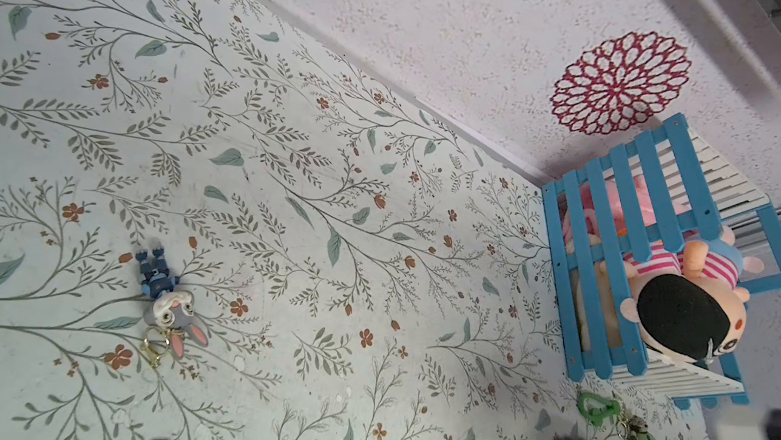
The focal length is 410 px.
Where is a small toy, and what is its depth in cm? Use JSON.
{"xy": [169, 316], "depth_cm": 28.8}
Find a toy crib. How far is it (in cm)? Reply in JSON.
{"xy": [690, 177], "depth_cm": 50.6}
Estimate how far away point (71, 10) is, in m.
0.358
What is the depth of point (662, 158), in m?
0.579
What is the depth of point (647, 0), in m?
0.481
